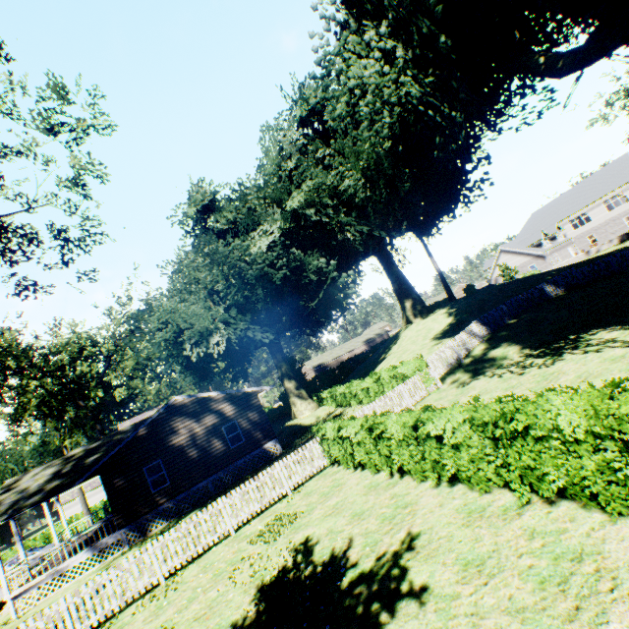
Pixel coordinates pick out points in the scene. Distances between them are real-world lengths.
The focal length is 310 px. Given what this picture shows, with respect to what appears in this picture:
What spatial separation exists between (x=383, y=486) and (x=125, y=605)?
9.54 metres

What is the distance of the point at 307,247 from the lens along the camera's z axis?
28.1 m

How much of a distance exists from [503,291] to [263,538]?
30.1 metres

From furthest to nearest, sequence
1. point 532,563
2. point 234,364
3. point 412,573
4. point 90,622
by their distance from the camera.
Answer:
point 234,364, point 90,622, point 412,573, point 532,563

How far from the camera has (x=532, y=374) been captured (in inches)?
498

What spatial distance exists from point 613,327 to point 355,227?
2338 cm

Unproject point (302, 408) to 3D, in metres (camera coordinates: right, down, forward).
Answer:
(-1.28, 9.76, 32.69)

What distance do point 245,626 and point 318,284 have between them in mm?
23065

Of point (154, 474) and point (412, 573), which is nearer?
point (412, 573)

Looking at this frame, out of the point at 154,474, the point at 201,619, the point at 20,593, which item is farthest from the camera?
the point at 154,474

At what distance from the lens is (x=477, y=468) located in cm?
746

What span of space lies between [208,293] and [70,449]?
23653mm

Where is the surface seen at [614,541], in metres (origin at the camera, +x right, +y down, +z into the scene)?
(4.27, 3.22, 4.47)

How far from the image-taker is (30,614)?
575 inches

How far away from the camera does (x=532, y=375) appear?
12539 mm

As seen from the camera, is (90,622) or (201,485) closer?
(90,622)

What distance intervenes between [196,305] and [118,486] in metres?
15.7

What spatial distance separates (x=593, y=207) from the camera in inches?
1991

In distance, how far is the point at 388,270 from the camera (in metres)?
38.2

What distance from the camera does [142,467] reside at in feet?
62.8

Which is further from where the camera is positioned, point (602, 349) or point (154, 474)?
point (154, 474)

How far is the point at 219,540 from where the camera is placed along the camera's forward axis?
39.4 feet

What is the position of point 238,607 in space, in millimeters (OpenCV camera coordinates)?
(-1768, 6810, 7301)
